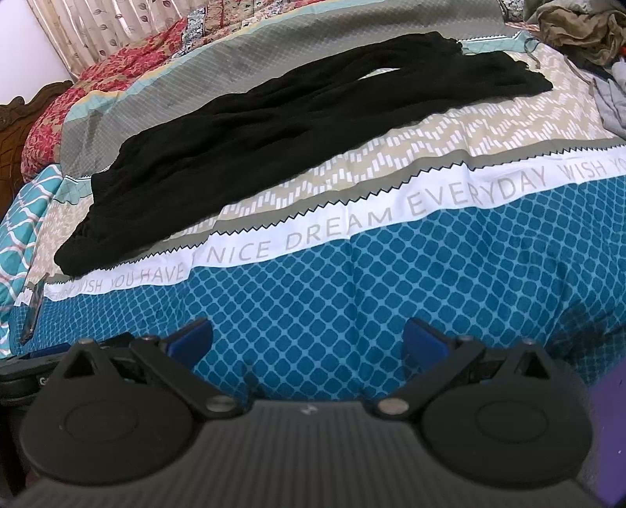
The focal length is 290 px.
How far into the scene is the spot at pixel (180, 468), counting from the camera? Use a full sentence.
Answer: The spot at pixel (180, 468) has a depth from the camera of 36 millimetres.
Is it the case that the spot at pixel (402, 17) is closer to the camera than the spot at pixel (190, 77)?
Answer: yes
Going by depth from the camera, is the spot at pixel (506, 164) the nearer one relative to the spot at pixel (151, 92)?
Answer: yes
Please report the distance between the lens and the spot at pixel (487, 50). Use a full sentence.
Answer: In camera coordinates, the spot at pixel (487, 50) has a depth of 342 millimetres.
